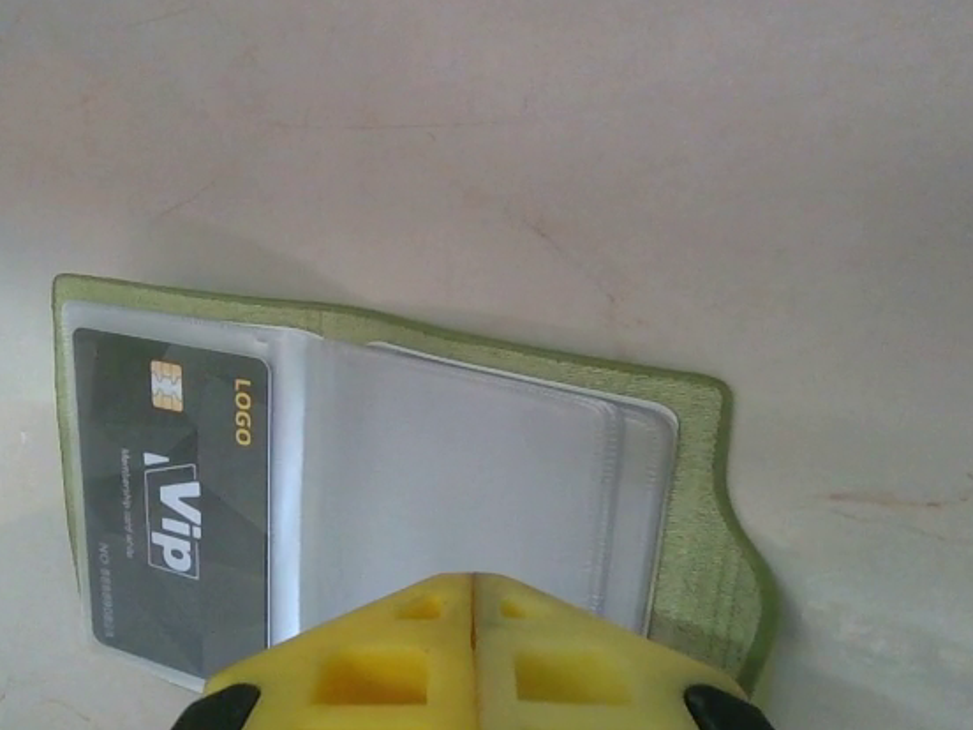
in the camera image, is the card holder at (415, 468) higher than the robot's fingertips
yes

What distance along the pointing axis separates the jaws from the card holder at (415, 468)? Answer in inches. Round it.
2 inches

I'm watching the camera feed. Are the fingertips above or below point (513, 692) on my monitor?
above

